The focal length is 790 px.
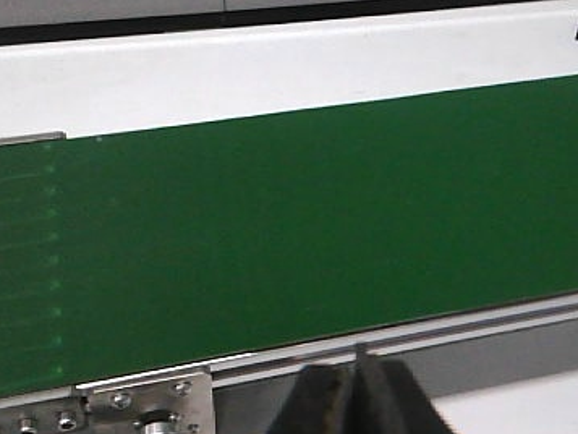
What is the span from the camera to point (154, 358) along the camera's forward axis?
0.331 m

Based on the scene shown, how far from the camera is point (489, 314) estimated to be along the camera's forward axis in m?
0.350

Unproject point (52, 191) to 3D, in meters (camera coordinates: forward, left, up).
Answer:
(0.396, 0.114, 0.012)

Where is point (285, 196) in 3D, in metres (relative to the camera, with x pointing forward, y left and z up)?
(0.393, 0.002, 0.010)

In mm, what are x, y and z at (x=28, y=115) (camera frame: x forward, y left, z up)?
(536, 169, 66)

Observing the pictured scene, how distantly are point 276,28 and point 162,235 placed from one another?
280 millimetres

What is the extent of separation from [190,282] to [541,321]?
6.42 inches

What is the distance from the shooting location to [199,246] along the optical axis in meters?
0.372

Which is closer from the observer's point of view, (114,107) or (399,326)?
(399,326)

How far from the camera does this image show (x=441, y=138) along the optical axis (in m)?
0.422

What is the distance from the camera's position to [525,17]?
625 millimetres

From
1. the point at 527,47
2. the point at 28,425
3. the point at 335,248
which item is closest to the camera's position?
the point at 28,425

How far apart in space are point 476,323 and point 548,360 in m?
0.065

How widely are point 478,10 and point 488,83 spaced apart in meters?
0.091

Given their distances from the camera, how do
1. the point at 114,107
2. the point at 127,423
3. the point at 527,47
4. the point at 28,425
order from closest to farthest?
the point at 28,425
the point at 127,423
the point at 114,107
the point at 527,47

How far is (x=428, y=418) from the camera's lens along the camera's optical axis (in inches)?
3.89

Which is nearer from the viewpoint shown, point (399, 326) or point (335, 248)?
point (399, 326)

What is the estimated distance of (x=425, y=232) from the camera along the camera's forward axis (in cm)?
37.8

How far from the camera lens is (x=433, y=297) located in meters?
0.352

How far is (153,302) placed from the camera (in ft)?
1.152

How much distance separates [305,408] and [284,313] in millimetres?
243

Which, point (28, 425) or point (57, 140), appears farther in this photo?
point (57, 140)

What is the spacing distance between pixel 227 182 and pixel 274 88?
0.176 m
